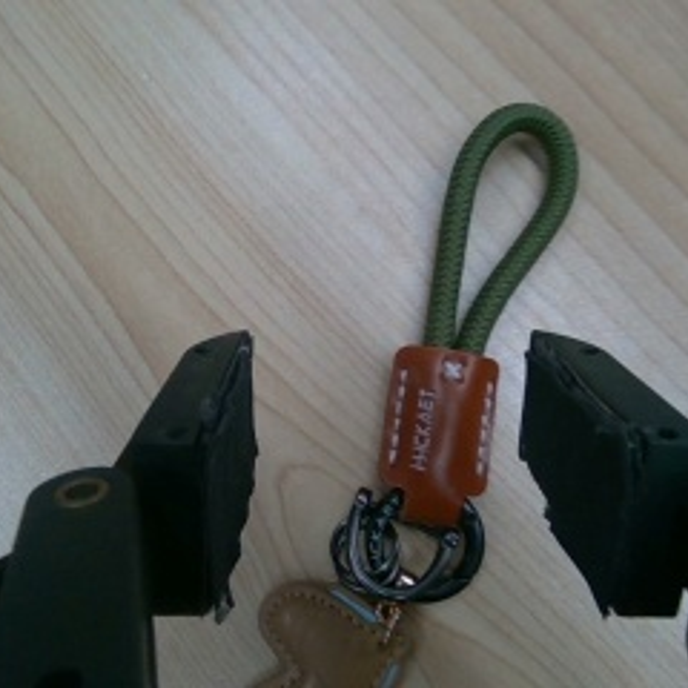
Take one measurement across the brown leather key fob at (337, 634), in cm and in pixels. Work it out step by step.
True span ≈ 3.4 cm
Edge pixels: (265, 634), (411, 634)
Span in the image = 411 - 265 = 146 px
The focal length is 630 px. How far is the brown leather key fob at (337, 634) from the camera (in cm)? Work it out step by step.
Distance = focal length · true span / span in the image = 630 · 3.4 / 146 = 14.7 cm
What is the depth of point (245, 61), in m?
0.170
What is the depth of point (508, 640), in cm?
14.4
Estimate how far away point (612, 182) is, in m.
0.159
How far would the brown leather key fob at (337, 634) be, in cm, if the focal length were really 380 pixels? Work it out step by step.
Distance = focal length · true span / span in the image = 380 · 3.4 / 146 = 8.8 cm
